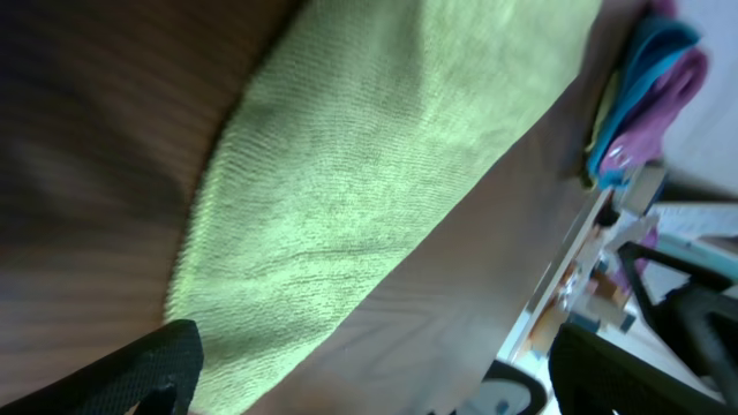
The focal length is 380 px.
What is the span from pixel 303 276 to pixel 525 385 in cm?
182.1

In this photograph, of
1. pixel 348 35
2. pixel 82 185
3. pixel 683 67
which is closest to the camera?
pixel 82 185

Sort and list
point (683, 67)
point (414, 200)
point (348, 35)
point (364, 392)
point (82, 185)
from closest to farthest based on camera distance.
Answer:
point (82, 185) → point (348, 35) → point (414, 200) → point (364, 392) → point (683, 67)

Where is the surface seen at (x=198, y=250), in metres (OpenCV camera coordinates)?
(-0.057, 0.014, 0.124)

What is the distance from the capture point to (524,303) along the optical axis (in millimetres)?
845

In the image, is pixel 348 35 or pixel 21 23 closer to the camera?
pixel 21 23

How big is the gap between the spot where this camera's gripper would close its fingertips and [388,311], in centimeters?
18.9

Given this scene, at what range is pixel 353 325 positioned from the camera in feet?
0.81

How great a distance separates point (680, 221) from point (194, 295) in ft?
6.04

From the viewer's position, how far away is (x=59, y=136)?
8.5cm

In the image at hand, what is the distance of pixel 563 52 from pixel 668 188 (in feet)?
4.67

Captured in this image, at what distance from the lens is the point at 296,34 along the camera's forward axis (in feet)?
0.39

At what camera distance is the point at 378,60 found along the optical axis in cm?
14.7

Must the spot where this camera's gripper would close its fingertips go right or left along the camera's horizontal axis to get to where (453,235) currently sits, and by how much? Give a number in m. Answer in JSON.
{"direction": "right", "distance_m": 0.069}

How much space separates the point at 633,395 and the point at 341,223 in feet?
0.41

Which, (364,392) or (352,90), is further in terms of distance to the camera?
(364,392)

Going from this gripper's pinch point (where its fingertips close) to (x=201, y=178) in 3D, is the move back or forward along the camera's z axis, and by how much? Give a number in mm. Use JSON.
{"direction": "forward", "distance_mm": 22}

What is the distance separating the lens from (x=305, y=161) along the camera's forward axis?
0.14 metres

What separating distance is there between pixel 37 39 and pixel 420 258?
23.9cm

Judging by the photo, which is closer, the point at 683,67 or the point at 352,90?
the point at 352,90

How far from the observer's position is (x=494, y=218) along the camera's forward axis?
372 millimetres

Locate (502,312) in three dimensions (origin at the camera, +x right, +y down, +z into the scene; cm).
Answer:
(23.3, 18.7, 66.6)

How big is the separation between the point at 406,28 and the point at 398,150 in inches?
2.07

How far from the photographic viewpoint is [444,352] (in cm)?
47.3

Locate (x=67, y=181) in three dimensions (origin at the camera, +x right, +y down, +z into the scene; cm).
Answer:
(-7.4, -0.6, 9.1)

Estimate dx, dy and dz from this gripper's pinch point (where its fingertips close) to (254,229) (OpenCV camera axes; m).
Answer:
(-0.042, -0.026, 0.042)

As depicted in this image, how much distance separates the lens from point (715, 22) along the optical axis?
59.4 centimetres
